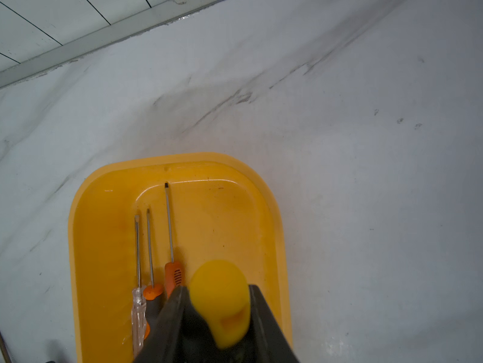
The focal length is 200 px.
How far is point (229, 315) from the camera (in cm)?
6.9
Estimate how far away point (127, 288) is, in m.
0.20
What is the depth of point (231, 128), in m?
0.20
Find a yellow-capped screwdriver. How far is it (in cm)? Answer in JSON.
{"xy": [221, 314], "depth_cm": 6.9}
